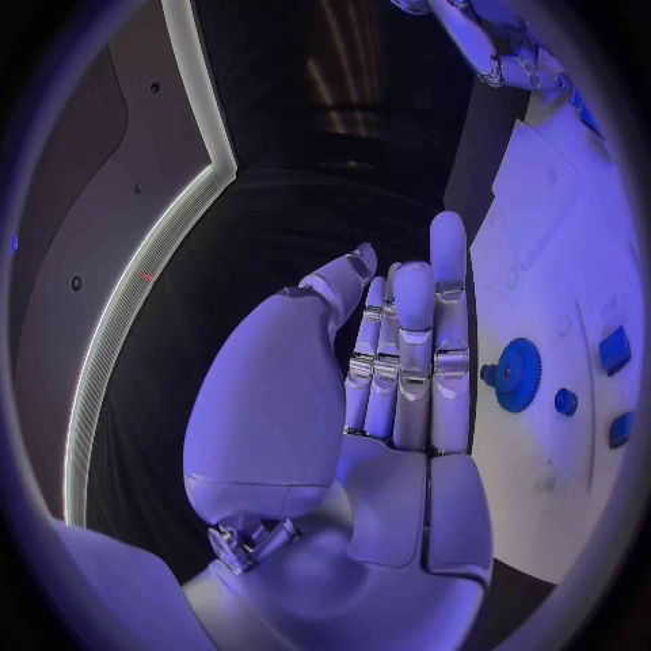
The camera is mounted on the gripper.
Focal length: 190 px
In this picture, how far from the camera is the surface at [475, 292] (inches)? Looking through the camera, the surface at [475, 292] is about 10.2 inches away.
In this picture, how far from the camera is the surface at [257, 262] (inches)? Looking through the camera, the surface at [257, 262] is about 31.3 inches away.
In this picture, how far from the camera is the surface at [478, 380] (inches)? Looking through the camera, the surface at [478, 380] is about 8.3 inches away.
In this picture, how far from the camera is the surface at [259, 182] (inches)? Looking through the camera, the surface at [259, 182] is about 41.4 inches away.
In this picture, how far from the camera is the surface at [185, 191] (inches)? Looking through the camera, the surface at [185, 191] is about 33.5 inches away.
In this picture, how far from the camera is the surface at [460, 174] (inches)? Looking through the camera, the surface at [460, 174] is about 13.0 inches away.
